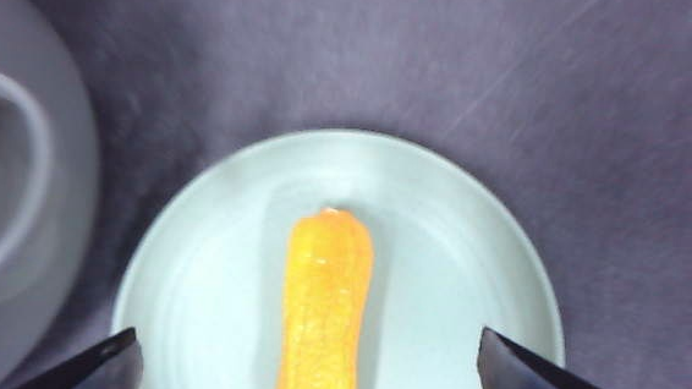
Input: How far do I shift left or right to line up with the plate located at (459, 263)? Roughly is fine.
Output: 3 inches to the right.
Input: Estimate how far from the lens the corn located at (322, 348) is. Roughly is fine.
Output: 9 inches.
Input: Gripper aimed at the corn located at (322, 348), within 1 inch? (yes/no)
Output: No.
Input: Along the approach direction, how far is the plate located at (459, 263) past the fingertips? Roughly is fine.
Output: 5 inches.
